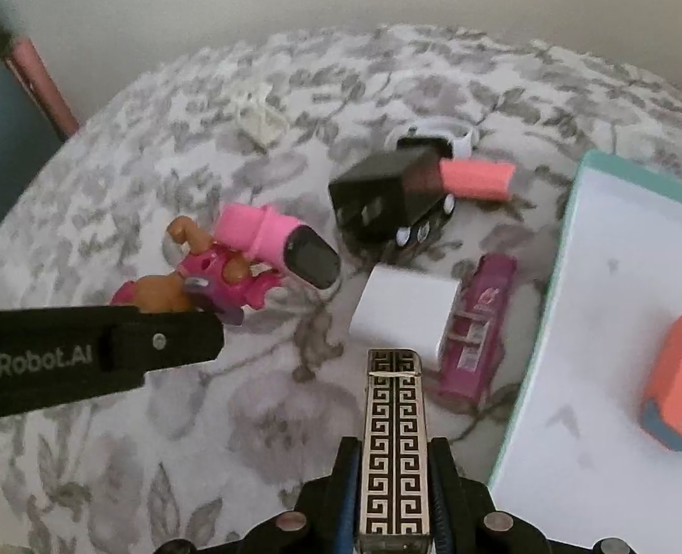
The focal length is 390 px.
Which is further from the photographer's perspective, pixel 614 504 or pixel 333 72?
pixel 333 72

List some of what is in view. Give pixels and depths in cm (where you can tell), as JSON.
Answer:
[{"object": "pink watch", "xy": [282, 237], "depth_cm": 13.0}, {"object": "purple tube", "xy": [477, 326], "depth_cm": 17.4}, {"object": "white watch", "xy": [438, 134], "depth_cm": 23.3}, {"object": "coral roll", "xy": [477, 177], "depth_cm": 20.6}, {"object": "toy dog", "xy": [207, 276], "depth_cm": 14.2}, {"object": "teal-rimmed white tray", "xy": [553, 306]}]

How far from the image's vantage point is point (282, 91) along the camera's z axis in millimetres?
398

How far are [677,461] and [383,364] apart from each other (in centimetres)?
15.2

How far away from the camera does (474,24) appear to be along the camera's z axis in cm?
42.2

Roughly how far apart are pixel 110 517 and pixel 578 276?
31.2cm

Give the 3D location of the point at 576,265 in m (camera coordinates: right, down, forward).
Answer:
(0.129, -0.011, 0.186)

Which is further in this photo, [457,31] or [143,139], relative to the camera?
[143,139]

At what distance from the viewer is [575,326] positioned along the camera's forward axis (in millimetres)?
168

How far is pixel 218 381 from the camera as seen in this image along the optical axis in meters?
0.21

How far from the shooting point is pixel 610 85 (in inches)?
11.45

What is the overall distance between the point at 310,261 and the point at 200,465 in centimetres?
12.8

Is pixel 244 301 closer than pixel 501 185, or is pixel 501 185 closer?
pixel 244 301

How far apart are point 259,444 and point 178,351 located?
82mm

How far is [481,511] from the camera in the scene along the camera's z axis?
0.07 metres

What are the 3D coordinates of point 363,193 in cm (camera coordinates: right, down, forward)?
(1.0, -3.8, 17.3)

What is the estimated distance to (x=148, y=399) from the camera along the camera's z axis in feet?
0.70

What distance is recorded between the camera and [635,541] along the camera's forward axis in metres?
0.10
